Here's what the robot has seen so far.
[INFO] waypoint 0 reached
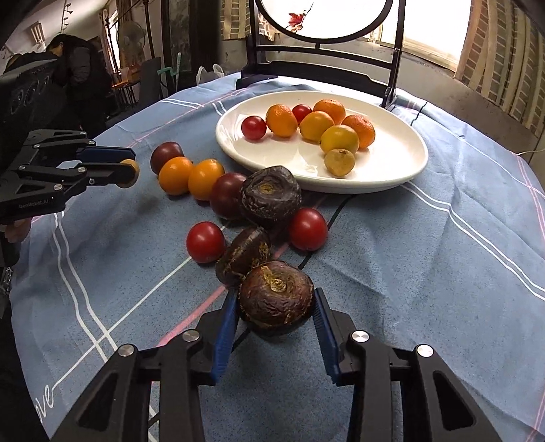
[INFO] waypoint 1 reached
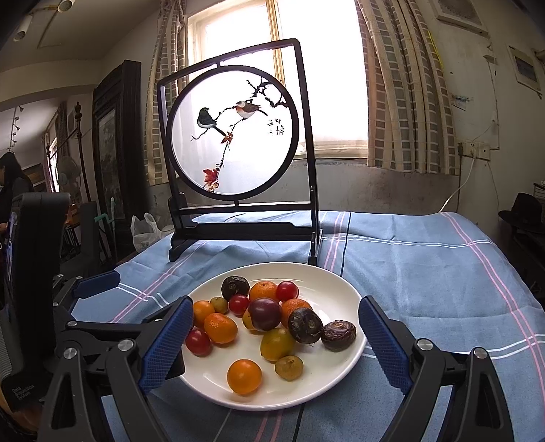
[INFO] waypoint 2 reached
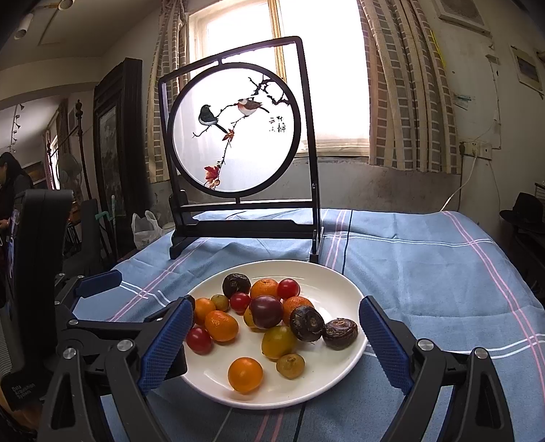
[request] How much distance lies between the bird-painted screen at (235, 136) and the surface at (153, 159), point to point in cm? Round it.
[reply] 91 cm.
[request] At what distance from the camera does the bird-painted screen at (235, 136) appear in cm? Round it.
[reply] 43 cm.
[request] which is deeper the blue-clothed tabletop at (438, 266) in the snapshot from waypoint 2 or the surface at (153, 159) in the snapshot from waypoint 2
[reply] The surface at (153, 159) in the snapshot from waypoint 2.
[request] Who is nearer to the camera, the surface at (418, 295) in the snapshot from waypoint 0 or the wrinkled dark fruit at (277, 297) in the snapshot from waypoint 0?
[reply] The wrinkled dark fruit at (277, 297) in the snapshot from waypoint 0.
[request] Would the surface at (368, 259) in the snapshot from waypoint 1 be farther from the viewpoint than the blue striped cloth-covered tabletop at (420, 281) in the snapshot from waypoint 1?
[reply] Yes.
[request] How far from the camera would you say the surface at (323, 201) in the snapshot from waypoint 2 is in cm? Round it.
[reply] 112 cm.
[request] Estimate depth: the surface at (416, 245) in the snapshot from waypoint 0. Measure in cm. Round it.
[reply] 16 cm.
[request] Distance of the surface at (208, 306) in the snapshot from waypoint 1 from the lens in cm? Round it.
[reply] 28 cm.
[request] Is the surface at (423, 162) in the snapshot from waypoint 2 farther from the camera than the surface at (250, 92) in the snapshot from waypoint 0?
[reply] Yes.
